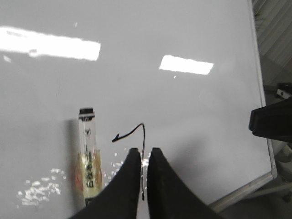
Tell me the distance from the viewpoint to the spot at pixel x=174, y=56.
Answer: 33.4 cm
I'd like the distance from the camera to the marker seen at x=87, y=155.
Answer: 20.5 cm
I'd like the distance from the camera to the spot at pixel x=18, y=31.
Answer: 19.9 cm
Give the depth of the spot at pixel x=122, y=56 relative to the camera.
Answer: 27.1 cm
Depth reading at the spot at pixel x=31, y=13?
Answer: 20.7 cm
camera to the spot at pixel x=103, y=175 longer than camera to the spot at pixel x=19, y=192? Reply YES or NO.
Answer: YES
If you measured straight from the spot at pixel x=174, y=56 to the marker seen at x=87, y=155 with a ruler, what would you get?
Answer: 19.7 cm
